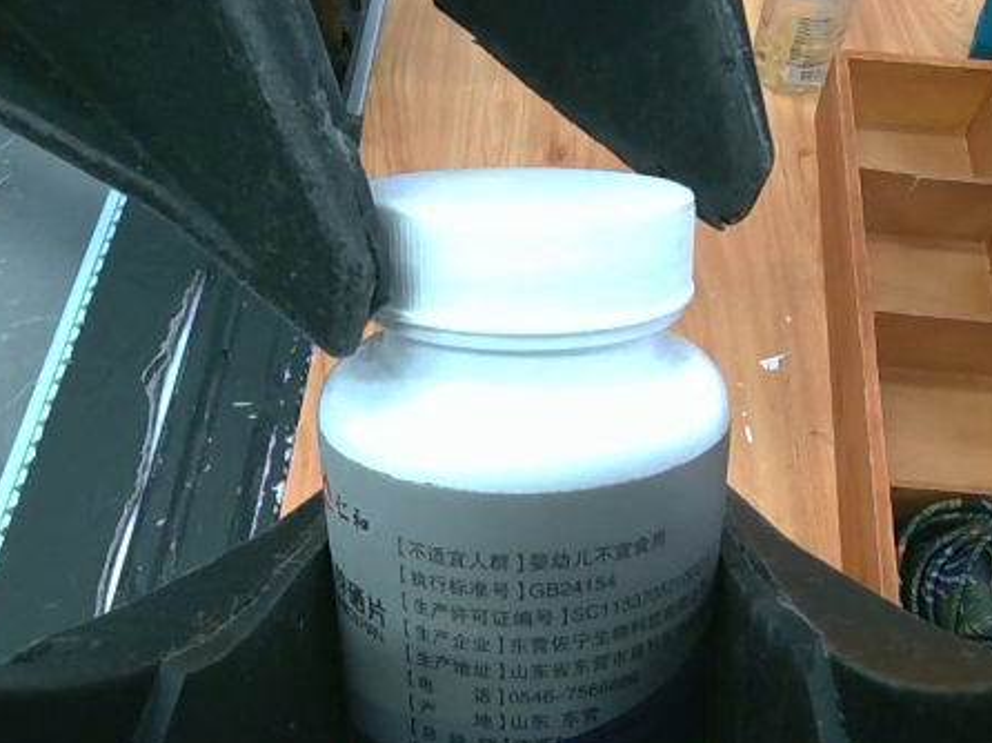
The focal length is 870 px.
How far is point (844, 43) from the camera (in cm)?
54.3
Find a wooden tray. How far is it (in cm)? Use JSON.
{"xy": [846, 363], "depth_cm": 39.4}
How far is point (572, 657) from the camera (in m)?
0.09
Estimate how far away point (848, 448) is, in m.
0.38
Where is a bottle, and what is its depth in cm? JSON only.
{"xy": [530, 405], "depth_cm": 8.7}
